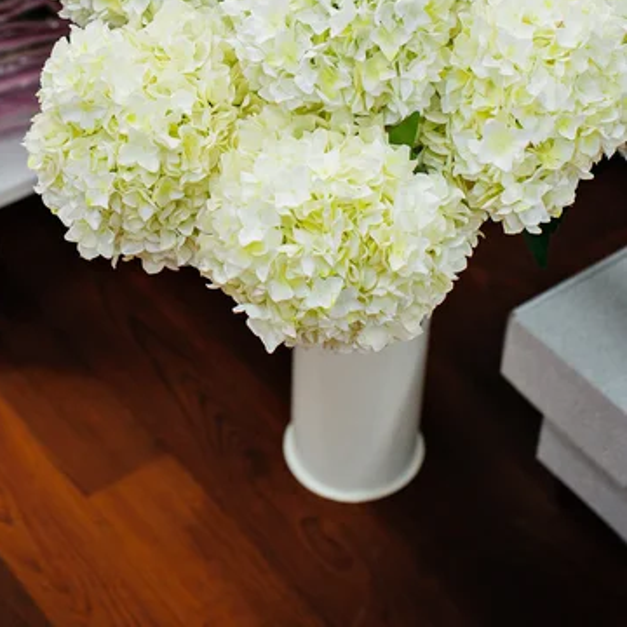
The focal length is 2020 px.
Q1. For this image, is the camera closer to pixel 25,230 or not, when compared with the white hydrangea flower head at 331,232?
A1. nope

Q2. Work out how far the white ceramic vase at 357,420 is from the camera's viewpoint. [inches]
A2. 72.9

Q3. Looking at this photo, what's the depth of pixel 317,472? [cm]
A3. 193.8

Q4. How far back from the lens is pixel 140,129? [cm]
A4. 138.5

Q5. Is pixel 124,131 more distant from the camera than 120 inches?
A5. nope

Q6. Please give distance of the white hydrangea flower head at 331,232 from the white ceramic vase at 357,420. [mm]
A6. 548

